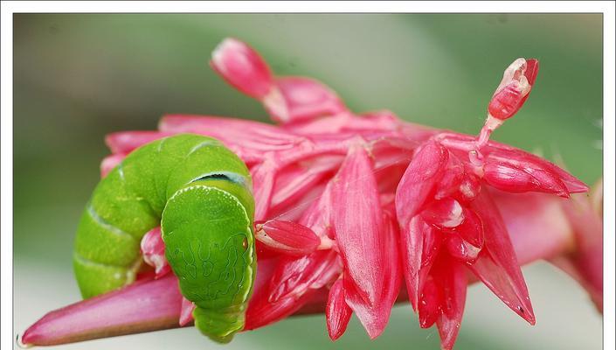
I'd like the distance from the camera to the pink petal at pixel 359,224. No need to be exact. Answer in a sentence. From where the picture was taken, the pink petal at pixel 359,224 is about 113 mm away.
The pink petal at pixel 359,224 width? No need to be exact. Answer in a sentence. The real width of the pink petal at pixel 359,224 is roughly 5 mm.
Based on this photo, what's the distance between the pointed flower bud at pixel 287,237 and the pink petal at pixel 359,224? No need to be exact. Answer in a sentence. The direct distance between the pointed flower bud at pixel 287,237 and the pink petal at pixel 359,224 works out to 8 mm.
